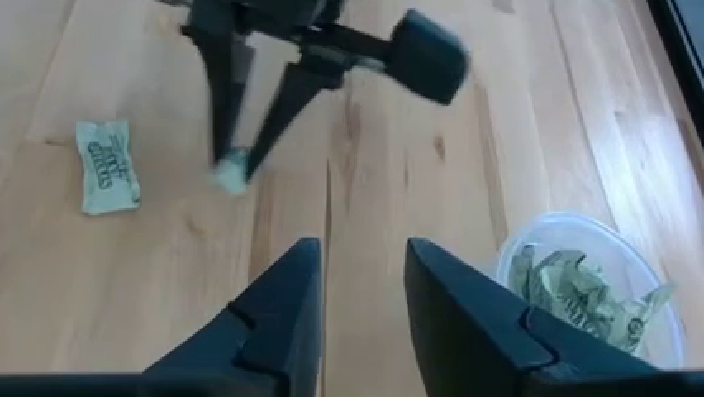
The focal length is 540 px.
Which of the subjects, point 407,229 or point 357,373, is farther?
point 407,229

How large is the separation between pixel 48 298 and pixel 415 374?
0.642 feet

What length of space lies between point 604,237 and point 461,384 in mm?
239

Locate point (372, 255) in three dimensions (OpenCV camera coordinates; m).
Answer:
(0.012, 0.034, 0.330)

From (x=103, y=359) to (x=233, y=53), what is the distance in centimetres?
15.9

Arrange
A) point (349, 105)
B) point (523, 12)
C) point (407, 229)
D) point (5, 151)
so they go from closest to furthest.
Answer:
point (5, 151)
point (407, 229)
point (349, 105)
point (523, 12)

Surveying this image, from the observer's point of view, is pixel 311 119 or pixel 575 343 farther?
pixel 311 119

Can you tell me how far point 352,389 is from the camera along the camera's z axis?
0.290 meters

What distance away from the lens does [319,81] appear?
10.17 inches

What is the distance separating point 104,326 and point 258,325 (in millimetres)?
221

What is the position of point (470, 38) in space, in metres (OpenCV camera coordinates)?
(0.100, -0.135, 0.456)

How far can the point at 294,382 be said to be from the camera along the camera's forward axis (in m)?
0.069

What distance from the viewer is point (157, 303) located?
0.891ft

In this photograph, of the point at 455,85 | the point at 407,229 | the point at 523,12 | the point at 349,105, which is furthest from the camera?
the point at 523,12

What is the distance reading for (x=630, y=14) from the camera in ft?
1.867

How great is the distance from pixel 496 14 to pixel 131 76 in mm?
326

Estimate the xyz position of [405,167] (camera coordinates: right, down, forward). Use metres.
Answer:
(0.036, -0.021, 0.369)

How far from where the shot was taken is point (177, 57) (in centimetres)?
34.0

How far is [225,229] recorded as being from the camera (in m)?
0.302

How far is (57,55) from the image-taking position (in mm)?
310

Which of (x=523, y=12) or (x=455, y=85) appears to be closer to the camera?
(x=455, y=85)

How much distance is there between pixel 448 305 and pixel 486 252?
29.1cm

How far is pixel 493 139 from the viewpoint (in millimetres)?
411
